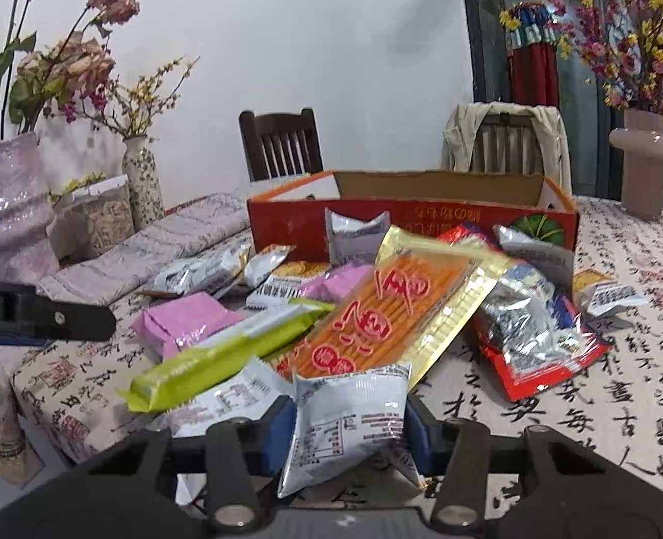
**Question:** What is the distance between the surface at <501, 327> and the surface at <365, 188>, measured point to point? A rough figure will do.
**Answer:** ~41 cm

**Question:** Please compute the straight-line distance between the surface at <552, 351> and the surface at <169, 319>. A rough figure will do.
**Answer:** ~27 cm

**Question:** Could you estimate how far the surface at <365, 188> is from the camera? A rough figure will do.
**Answer:** ~58 cm

**Question:** The surface at <501, 327> is how far from the camera? A rough figure will do.
**Answer:** ~20 cm

**Question:** What's the distance from my viewpoint to the surface at <586, 362>? A rough figure will do.
**Answer:** ~19 cm

